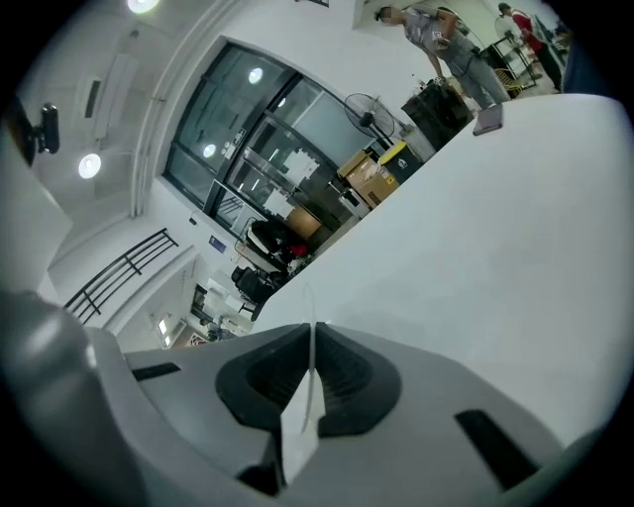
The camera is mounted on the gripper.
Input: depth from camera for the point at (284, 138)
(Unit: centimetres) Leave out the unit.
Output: 228.1
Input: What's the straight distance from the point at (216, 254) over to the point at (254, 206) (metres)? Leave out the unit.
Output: 1.613
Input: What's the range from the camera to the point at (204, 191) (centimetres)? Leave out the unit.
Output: 298.7
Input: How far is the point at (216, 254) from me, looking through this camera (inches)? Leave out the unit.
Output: 131.0
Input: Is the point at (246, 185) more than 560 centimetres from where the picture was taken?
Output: Nope
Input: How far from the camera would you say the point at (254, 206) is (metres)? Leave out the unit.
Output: 2.969
